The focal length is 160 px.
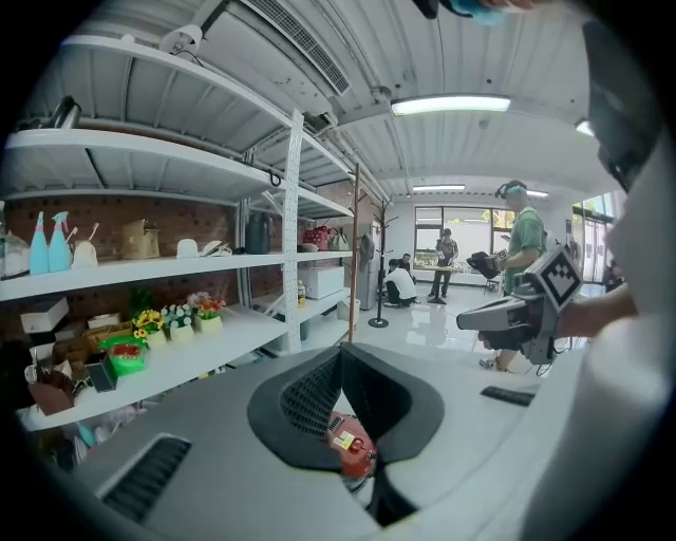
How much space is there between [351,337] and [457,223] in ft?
17.339

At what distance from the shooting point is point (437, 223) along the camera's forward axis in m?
4.619

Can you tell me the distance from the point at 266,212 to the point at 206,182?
75.5 cm

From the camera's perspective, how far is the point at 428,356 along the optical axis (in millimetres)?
1418

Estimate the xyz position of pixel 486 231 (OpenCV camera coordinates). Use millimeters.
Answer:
(4699, -1218, 4030)

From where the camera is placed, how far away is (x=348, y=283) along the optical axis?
2.573m

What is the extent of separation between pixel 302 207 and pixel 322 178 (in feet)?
1.668

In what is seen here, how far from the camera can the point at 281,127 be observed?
0.774 m

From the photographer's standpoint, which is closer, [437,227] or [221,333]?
[221,333]

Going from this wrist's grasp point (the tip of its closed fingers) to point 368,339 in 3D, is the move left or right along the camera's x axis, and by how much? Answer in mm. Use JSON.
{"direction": "right", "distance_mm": 316}

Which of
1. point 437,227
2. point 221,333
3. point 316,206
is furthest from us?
point 437,227

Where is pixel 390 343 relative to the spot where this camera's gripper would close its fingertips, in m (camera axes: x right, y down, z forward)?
(0.559, 0.800, 1.580)

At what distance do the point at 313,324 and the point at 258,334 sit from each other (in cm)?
104.2

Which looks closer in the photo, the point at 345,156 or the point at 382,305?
the point at 345,156

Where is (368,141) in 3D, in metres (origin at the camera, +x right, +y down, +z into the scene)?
(0.450, -2.116, 2.192)

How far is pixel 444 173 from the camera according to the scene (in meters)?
2.691

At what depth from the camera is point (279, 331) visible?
0.866 metres

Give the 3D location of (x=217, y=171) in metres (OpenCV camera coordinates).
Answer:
(-0.525, -0.417, 0.515)

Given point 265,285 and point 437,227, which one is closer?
point 265,285

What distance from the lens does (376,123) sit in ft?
5.735

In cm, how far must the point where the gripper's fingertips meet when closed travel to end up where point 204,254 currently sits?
77.6

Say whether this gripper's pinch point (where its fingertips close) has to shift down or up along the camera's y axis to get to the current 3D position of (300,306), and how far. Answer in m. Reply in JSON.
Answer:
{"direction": "down", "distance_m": 0.229}

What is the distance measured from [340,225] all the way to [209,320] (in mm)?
2341

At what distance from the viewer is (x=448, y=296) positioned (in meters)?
3.482

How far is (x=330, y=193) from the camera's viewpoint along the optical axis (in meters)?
2.352

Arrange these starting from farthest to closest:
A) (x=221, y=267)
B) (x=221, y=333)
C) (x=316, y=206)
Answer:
(x=316, y=206) > (x=221, y=333) > (x=221, y=267)

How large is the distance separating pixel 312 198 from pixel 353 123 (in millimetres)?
1461
